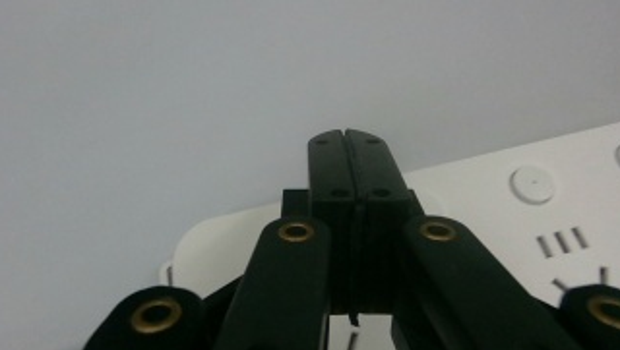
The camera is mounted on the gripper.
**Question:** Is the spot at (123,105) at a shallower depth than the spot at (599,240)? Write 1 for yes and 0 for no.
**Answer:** 0

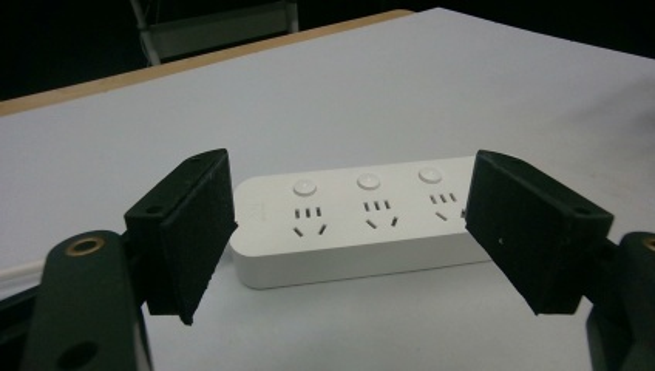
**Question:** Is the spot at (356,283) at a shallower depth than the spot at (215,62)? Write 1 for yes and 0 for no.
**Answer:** 1

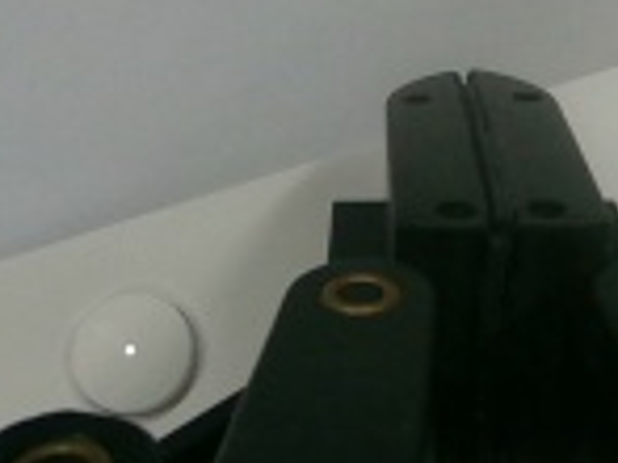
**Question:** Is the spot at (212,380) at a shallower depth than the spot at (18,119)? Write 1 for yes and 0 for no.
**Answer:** 1

